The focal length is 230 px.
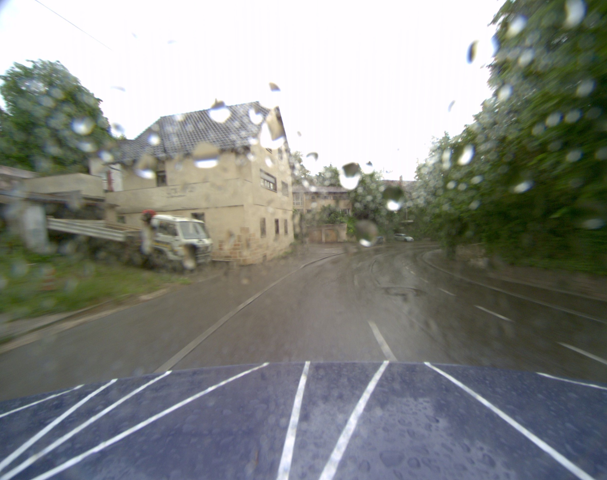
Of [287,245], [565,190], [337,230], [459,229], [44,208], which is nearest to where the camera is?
[565,190]

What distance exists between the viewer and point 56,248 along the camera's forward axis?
10.4 meters

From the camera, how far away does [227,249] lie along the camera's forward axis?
1290 centimetres

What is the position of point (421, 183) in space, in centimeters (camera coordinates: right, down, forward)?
(865, -409, 1685)

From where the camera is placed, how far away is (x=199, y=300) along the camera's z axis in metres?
6.50

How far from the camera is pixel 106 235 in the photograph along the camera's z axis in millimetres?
9328

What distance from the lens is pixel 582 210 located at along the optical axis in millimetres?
4677

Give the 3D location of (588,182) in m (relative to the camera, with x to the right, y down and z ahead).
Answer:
(6.28, -1.27, 4.98)

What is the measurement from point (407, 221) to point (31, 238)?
55.9 m

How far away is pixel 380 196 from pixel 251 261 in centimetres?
3506

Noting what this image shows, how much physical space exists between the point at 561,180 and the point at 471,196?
370 cm

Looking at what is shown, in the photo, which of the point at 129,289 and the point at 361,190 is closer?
the point at 129,289

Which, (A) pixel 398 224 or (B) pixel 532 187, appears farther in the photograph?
(A) pixel 398 224

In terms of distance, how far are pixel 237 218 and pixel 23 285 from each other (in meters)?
7.71

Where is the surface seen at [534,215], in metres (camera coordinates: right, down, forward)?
(7.20, -0.76, 7.05)

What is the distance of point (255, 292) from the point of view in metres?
7.40

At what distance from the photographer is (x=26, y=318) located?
4.69 meters

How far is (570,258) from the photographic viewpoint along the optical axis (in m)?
6.13

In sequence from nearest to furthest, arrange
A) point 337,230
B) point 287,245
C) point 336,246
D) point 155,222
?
point 155,222 → point 287,245 → point 336,246 → point 337,230

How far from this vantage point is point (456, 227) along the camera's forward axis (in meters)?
13.7

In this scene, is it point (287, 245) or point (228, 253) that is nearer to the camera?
point (228, 253)

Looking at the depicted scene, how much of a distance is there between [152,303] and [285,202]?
14546 mm

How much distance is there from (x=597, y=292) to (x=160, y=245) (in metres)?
13.2
